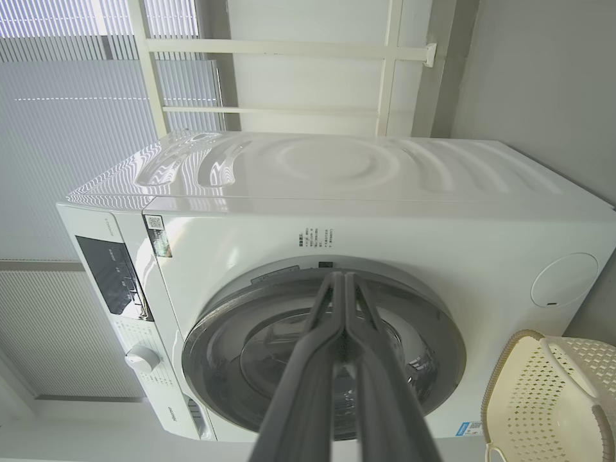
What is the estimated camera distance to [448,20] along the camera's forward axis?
2.845 ft

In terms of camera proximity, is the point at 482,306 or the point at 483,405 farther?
the point at 483,405

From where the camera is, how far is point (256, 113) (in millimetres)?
1138

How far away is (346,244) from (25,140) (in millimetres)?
1485

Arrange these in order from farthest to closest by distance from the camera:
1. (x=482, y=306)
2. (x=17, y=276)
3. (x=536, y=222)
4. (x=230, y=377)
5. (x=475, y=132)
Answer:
(x=17, y=276), (x=475, y=132), (x=230, y=377), (x=482, y=306), (x=536, y=222)

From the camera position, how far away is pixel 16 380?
1884 mm

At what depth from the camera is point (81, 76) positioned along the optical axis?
1.152 m

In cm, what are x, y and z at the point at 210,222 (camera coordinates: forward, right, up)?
(41.3, -12.4, 1.0)

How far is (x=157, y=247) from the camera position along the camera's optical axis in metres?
0.439

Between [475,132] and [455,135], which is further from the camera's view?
[455,135]

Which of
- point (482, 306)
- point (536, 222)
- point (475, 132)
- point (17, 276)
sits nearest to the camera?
point (536, 222)

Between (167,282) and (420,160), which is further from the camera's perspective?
(420,160)

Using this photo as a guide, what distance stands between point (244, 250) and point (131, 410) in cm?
213.9

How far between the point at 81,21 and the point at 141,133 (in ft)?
1.301

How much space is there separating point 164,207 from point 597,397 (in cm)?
57.5

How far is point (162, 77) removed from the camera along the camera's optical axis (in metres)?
1.085

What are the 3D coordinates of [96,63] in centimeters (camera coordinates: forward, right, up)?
(113.2, -74.7, 59.2)

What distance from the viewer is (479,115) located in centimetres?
83.4

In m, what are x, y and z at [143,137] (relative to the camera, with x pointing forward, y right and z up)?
(1.247, -0.633, 0.361)

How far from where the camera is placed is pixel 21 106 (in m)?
1.206

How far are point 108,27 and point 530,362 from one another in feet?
4.960

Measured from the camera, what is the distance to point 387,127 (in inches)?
45.11

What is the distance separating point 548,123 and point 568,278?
32.6cm
